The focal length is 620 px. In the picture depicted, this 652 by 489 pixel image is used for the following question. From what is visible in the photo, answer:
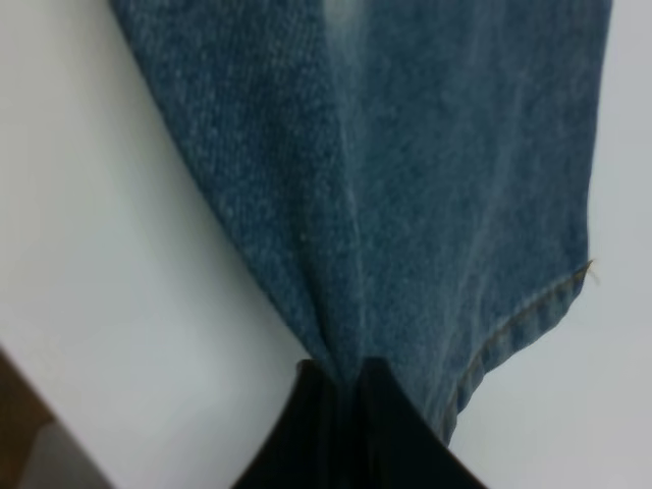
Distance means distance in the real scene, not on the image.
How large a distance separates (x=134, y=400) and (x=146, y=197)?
7.8cm

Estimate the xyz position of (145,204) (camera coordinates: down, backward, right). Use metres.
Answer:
(-0.014, -0.209, -0.061)

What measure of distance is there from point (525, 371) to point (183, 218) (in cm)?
14.9

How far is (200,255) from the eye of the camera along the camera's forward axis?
217 millimetres

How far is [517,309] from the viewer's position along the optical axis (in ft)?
0.80

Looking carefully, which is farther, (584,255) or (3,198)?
(584,255)

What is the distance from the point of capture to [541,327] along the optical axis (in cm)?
24.8

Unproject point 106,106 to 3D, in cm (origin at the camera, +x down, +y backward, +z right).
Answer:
(-4.4, -19.7, -7.0)

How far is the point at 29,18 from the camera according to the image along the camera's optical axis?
0.18m

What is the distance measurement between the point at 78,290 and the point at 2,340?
31mm

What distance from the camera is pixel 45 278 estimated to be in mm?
211

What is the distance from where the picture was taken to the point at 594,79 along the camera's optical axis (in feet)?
0.73

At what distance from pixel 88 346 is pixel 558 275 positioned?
178 millimetres

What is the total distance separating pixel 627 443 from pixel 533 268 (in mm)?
102

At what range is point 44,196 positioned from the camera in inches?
7.96

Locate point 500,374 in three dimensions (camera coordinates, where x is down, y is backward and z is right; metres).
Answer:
(0.052, -0.252, 0.070)

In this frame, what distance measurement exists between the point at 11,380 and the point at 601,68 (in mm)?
234

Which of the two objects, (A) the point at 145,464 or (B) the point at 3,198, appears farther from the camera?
(A) the point at 145,464

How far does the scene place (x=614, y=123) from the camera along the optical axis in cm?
22.9

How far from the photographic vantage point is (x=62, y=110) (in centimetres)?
19.5
